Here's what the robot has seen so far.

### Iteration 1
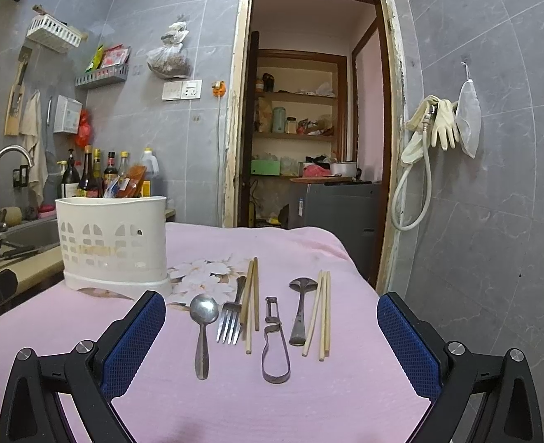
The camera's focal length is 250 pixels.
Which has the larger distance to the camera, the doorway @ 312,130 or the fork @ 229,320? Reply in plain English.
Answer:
In terms of distance to the camera, between the doorway @ 312,130 and the fork @ 229,320 the larger belongs to the doorway.
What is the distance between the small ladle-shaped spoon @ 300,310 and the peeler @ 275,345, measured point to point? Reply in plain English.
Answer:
The small ladle-shaped spoon @ 300,310 and the peeler @ 275,345 are 7.4 cm apart.

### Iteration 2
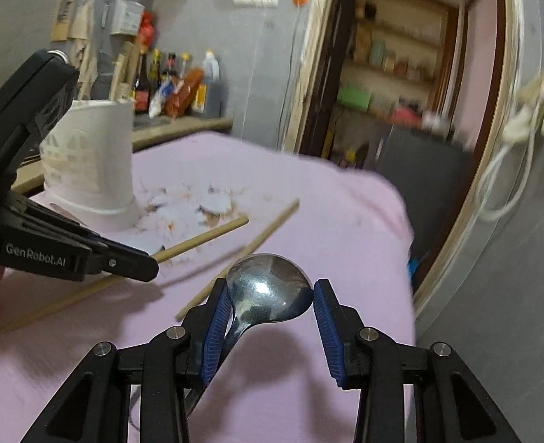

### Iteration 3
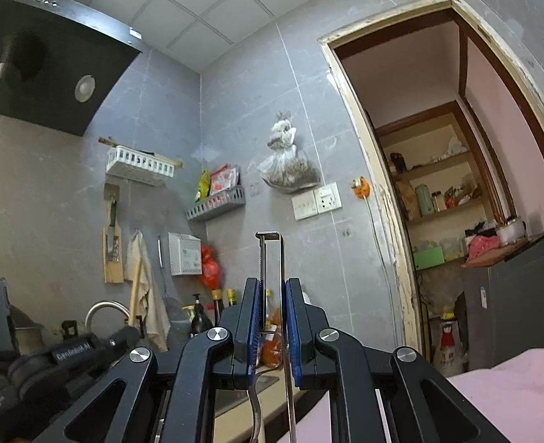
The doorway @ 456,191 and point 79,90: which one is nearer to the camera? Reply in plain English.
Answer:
Comparing how far the doorway @ 456,191 and point 79,90 are from the camera, the nearer is point 79,90.
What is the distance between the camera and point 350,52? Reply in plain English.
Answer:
Seen from the camera, point 350,52 lies at a depth of 95.7 cm.
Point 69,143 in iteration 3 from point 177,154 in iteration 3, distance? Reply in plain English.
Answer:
The 3D distance between point 69,143 in iteration 3 and point 177,154 in iteration 3 comes to 52.9 cm.
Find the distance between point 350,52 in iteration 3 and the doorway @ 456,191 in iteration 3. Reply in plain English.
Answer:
The actual distance between point 350,52 in iteration 3 and the doorway @ 456,191 in iteration 3 is close to 139.8 cm.
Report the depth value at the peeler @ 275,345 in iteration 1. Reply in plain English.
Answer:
The peeler @ 275,345 in iteration 1 lies at roughly 22.9 cm from the camera.
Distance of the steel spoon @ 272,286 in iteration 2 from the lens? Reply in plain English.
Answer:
In camera coordinates, the steel spoon @ 272,286 in iteration 2 has a depth of 10.9 cm.
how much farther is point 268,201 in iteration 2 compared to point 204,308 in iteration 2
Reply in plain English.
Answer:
From the viewpoint, point 268,201 in iteration 2 is farther than point 204,308 in iteration 2 by approximately 25.5 cm.
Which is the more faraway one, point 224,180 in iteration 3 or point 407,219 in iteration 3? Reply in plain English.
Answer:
Of point 224,180 in iteration 3 and point 407,219 in iteration 3, the one with the larger depth is point 407,219 in iteration 3.
